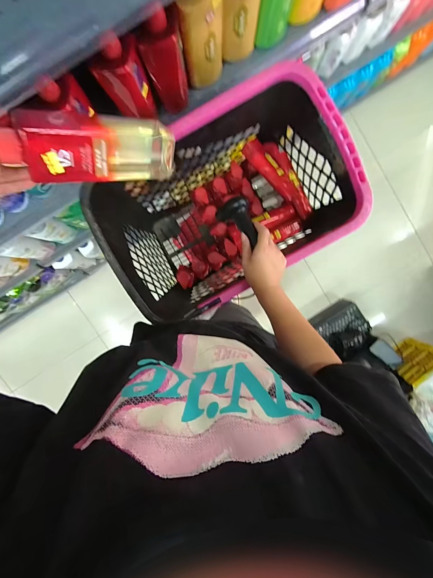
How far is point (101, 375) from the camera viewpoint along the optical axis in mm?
371

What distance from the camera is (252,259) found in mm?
548

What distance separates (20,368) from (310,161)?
1.792 metres

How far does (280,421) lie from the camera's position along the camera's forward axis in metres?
0.270

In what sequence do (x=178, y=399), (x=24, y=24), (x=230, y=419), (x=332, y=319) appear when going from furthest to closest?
(x=332, y=319), (x=24, y=24), (x=178, y=399), (x=230, y=419)

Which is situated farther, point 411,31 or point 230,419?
point 411,31

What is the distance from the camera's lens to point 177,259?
1.014m

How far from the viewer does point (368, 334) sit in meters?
1.321

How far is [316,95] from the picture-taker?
1.792 feet

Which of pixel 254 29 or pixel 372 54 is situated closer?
pixel 254 29

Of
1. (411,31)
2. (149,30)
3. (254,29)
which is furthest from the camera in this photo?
(411,31)

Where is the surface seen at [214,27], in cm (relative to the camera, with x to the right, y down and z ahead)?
(-0.4, -49.0, 49.8)

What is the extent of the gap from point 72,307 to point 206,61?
1.349 meters

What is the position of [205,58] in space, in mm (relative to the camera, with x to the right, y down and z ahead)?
(-23, -480, 554)

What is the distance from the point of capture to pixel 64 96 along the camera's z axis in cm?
45.4

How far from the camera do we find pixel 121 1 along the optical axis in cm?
35.3

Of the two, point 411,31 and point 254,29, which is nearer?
point 254,29

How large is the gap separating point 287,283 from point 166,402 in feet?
4.517

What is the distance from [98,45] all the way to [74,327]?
1435 millimetres

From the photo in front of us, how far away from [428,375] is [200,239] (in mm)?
1260

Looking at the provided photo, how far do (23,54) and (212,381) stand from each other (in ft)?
1.575

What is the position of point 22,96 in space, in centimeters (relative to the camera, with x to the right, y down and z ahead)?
(-27.0, -26.8, 37.0)

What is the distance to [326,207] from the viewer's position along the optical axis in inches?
28.08
